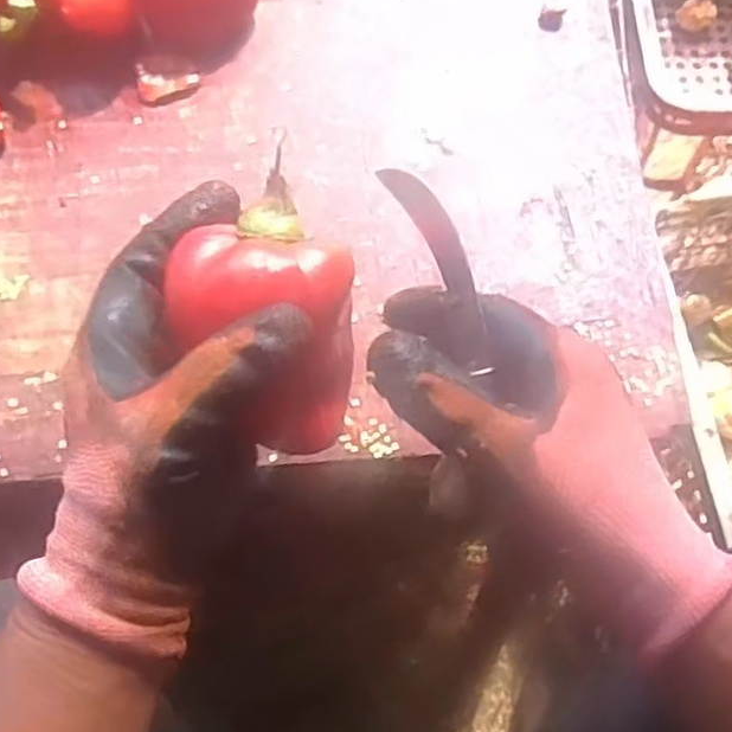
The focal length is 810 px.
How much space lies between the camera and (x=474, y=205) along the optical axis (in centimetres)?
54.0

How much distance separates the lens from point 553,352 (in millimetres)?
301

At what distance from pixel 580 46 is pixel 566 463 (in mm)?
422

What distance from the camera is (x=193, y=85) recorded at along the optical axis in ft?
1.902

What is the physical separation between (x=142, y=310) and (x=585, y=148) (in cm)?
36.2

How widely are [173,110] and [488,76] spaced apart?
8.72 inches

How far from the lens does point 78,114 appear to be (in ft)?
1.893

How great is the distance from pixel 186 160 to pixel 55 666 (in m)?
0.364

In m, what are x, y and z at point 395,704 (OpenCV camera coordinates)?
(0.029, 0.318, 0.741)

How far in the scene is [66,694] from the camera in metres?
0.282

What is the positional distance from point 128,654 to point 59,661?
0.073ft

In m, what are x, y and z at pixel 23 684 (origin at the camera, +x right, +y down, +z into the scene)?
(-0.115, 0.108, 0.276)

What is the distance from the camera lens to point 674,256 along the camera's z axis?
0.698 m

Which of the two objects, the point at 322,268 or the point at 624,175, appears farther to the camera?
the point at 624,175

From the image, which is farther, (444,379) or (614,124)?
(614,124)

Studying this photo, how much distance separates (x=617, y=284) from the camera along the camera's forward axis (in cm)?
51.4

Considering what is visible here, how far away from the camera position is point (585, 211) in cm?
53.6

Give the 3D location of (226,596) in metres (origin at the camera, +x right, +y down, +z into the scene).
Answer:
(-0.126, 0.213, 0.743)

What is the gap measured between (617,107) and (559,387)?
0.354 m

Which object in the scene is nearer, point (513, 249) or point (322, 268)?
point (322, 268)

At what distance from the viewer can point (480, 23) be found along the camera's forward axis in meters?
0.607
